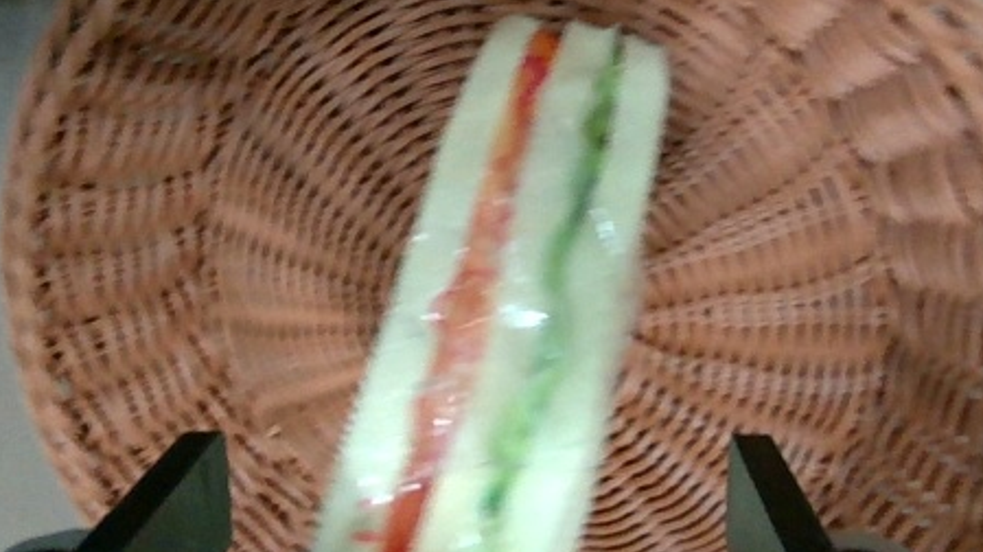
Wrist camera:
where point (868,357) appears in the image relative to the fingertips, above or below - Above.
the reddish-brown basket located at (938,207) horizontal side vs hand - Right.
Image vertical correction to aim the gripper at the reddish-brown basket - Up.
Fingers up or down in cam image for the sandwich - Up.
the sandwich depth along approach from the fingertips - 0.5 inches.
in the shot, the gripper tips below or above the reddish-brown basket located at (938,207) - Below.
